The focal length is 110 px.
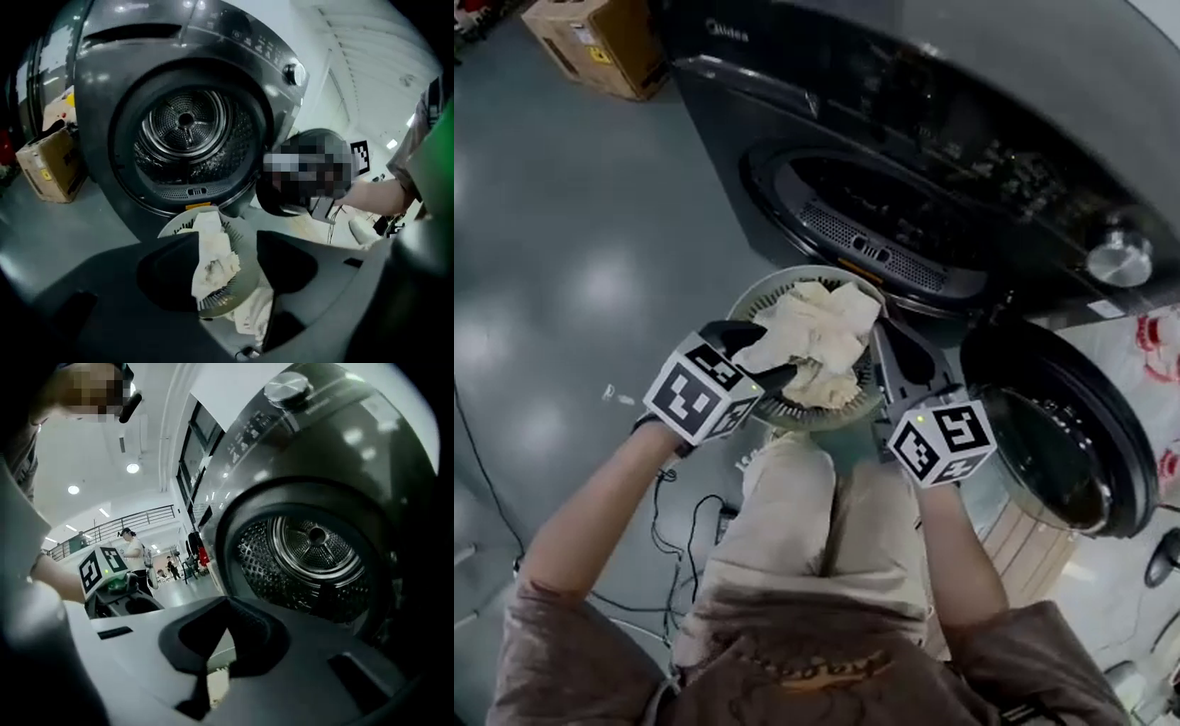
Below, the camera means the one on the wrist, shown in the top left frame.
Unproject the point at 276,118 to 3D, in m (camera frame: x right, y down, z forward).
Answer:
(0.142, -0.181, 0.270)

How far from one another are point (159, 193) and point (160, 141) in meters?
0.45

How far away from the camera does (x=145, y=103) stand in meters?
0.14

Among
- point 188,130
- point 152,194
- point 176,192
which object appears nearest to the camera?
point 152,194

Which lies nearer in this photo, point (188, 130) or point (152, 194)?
point (152, 194)

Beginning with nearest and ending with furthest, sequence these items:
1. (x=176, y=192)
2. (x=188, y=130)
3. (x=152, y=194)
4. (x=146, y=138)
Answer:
1. (x=152, y=194)
2. (x=176, y=192)
3. (x=146, y=138)
4. (x=188, y=130)

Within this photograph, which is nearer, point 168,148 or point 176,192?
point 176,192

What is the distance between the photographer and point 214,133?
0.71 meters

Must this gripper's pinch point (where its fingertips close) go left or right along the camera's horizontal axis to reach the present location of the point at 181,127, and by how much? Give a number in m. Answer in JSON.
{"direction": "left", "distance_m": 0.297}

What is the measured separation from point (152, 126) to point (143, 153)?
17.1 cm

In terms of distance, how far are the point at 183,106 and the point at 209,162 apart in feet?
1.32

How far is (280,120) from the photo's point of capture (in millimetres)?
281

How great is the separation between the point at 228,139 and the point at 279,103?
0.50 m

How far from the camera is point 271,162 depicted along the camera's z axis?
0.17 meters

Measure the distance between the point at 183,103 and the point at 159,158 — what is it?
1.244ft

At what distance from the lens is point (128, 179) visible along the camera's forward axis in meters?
0.22

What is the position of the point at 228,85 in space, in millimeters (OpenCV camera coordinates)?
(1, -203, 182)

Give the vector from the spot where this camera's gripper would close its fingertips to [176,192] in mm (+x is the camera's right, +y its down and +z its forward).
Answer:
(-193, -11, 253)

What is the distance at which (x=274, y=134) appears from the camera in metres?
0.31

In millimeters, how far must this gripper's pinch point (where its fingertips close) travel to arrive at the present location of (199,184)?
338

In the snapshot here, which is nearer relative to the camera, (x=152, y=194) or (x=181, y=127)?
(x=152, y=194)

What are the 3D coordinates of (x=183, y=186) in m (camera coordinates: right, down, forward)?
(-0.166, 0.023, 0.385)

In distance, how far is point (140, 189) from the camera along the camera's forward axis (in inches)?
10.24

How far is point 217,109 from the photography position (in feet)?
1.99

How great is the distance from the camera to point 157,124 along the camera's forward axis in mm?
522

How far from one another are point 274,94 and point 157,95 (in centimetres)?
26.6
